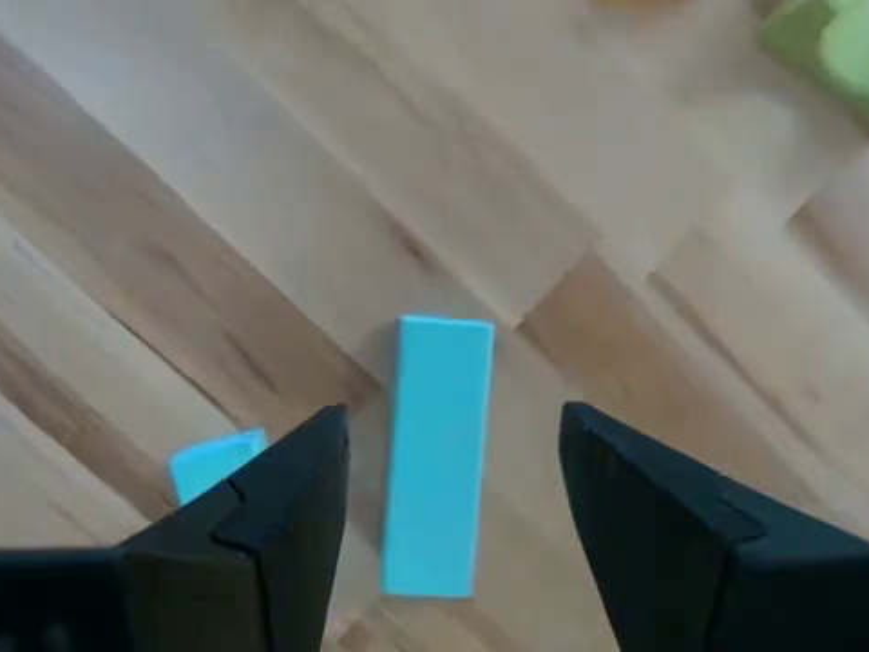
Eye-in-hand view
Left/right offset of the teal bar at 435,455 with respect to the end effector?
1 mm to the left

How far does the hand need to go straight ahead to be even with the teal bar at 435,455?
69 mm

In this wrist-cam shot, should you move up or down to point straight at the teal bar at 435,455?
down

